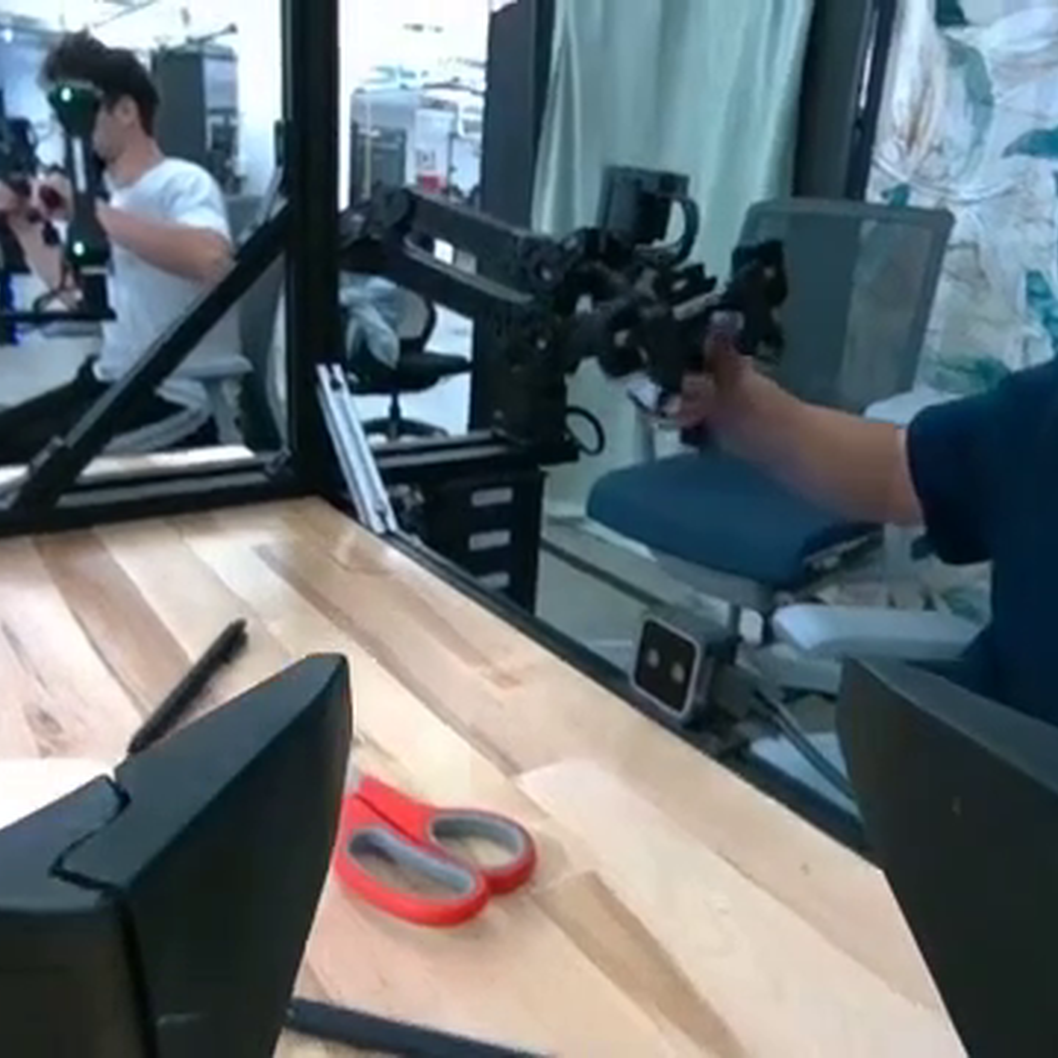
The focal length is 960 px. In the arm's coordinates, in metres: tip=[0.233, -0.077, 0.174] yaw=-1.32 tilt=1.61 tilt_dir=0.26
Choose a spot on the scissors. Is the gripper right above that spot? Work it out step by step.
Scissors: pixel (395, 833)
Where the gripper would land: below the image
Offset right in the image ≈ -0.052 m
Offset up in the image ≈ 0.231 m
Image right, in the arm's axes = (cos(yaw), sin(yaw)) = (cos(-1.32), sin(-1.32)) = (0.248, -0.969)
Image up, in the arm's axes = (-sin(yaw), cos(yaw)) = (0.969, 0.248)
Move = offset right · image right + offset up · image up = -0.052 · (0.248, -0.969) + 0.231 · (0.969, 0.248) = (0.211, 0.108) m
Goal = tip + move = (0.233, -0.077) + (0.211, 0.108) = (0.444, 0.031) m
Length of the move = √(0.211² + 0.108²) = 0.237 m
Lined up (within 0.02 m)? 0.237 ≥ 0.02, so no
